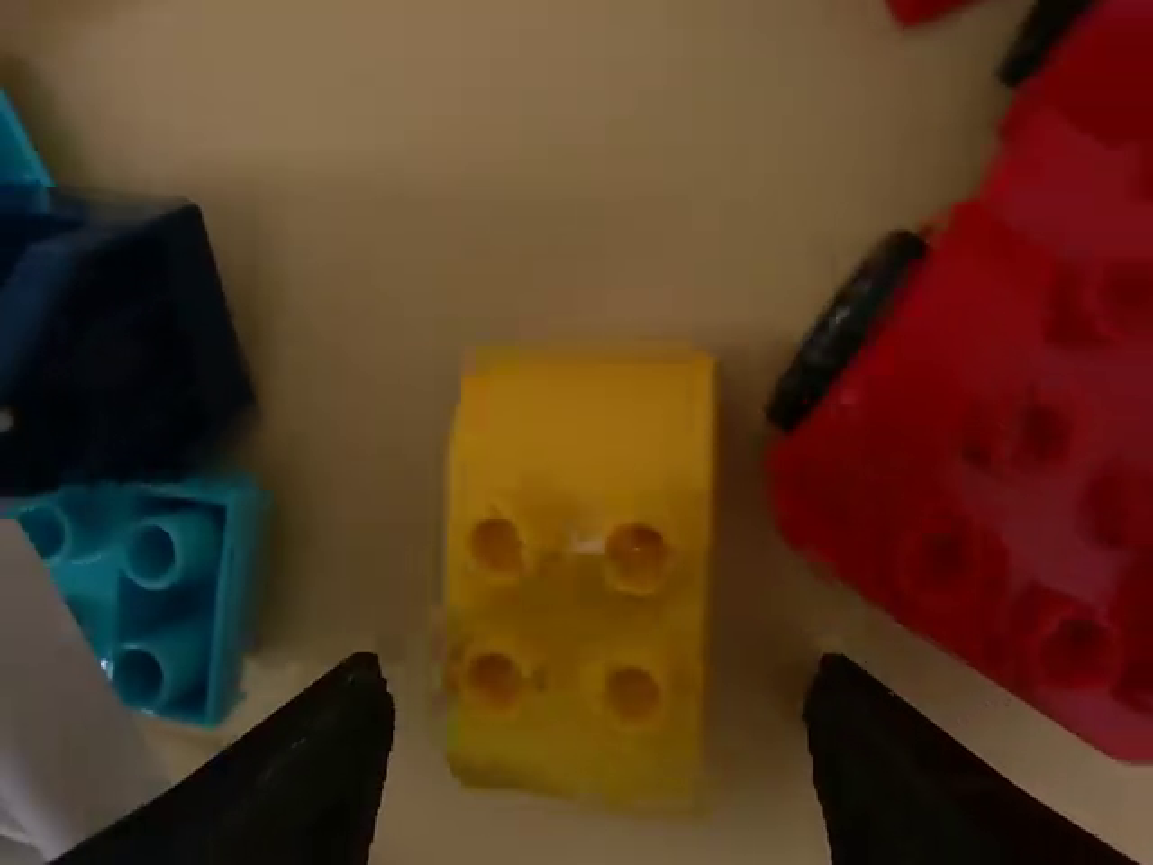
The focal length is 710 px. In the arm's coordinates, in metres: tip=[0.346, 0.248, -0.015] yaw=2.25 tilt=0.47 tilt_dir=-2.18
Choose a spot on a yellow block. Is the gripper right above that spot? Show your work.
Yellow block: pixel (581, 629)
Where the gripper would land: (595, 694)
Offset right in the picture ≈ -0.001 m
Offset up in the picture ≈ 0.012 m
Picture right, in the arm's axes = (cos(yaw), sin(yaw)) = (cos(2.25), sin(2.25)) = (-0.628, 0.778)
Picture up, in the arm's axes = (-sin(yaw), cos(yaw)) = (-0.778, -0.628)
Move = offset right × picture right + offset up × picture up = -0.001 × (-0.628, 0.778) + 0.012 × (-0.778, -0.628) = (-0.009, -0.008) m
Target = tip + move = (0.346, 0.248) + (-0.009, -0.008) = (0.337, 0.240) m
Distance to move = √((-0.009)² + (-0.008)²) = 0.012 m
Lined up (within 0.02 m)? 0.012 < 0.02, so yes
